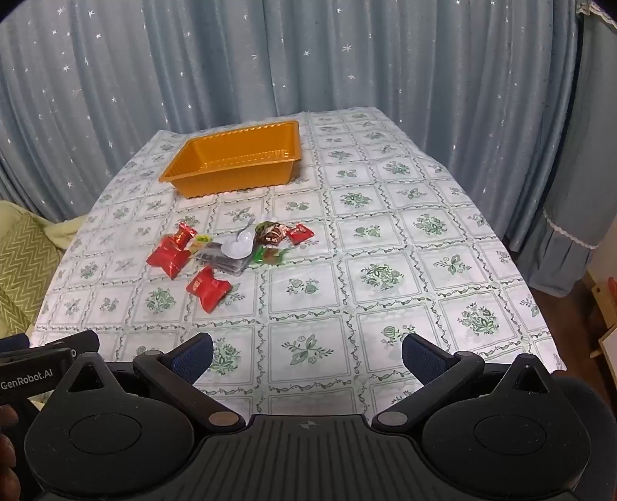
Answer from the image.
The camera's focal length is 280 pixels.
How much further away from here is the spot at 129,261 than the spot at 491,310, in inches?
5.4 in.
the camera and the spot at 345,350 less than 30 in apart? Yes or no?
Yes.
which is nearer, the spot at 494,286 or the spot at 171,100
The spot at 494,286.
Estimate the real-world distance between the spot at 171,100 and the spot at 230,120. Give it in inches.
9.2 in.
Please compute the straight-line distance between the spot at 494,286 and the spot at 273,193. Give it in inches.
15.7 in.
